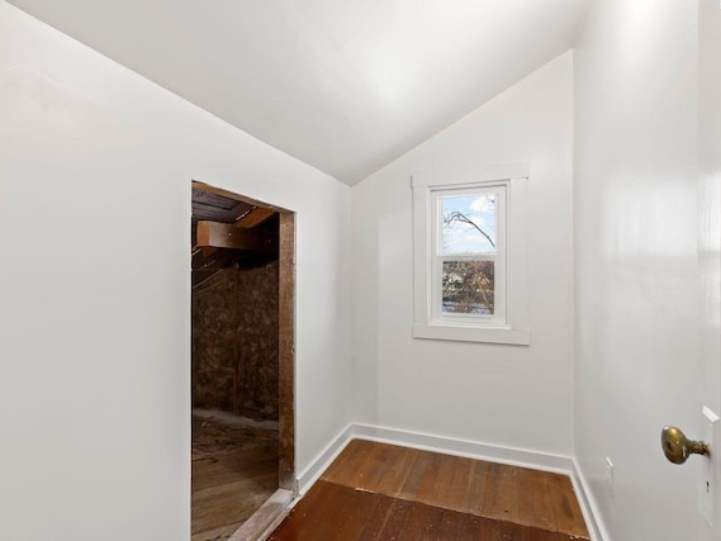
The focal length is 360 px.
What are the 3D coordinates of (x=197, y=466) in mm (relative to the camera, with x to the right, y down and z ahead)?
(-1075, 1293, 2401)

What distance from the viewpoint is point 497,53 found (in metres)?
1.96

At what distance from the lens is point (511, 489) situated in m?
2.12

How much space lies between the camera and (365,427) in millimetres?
2746

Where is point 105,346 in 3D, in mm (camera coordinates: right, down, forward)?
(-745, 222, 1069)

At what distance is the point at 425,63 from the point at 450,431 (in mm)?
2283

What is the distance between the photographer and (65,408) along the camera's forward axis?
969mm

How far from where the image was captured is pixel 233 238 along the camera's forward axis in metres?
2.50

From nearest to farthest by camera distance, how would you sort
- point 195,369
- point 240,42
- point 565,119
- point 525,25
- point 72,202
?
point 72,202 < point 240,42 < point 525,25 < point 565,119 < point 195,369

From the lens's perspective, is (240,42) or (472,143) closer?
(240,42)

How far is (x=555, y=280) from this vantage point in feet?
7.59

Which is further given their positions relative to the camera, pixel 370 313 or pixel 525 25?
pixel 370 313

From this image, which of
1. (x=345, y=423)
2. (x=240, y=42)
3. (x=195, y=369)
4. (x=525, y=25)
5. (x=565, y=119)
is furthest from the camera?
(x=195, y=369)

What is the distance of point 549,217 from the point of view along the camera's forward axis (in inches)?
91.1

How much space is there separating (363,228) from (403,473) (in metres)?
1.68

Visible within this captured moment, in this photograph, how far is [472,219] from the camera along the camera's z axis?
8.51 feet

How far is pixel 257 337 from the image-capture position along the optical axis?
3.25 metres

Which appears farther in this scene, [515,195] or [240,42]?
[515,195]

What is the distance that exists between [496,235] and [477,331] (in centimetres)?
68

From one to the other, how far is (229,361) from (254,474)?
1.26 metres

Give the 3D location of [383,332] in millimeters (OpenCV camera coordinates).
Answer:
(171, 463, 2714)

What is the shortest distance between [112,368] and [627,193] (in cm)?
182

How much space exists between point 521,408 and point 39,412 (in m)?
2.43
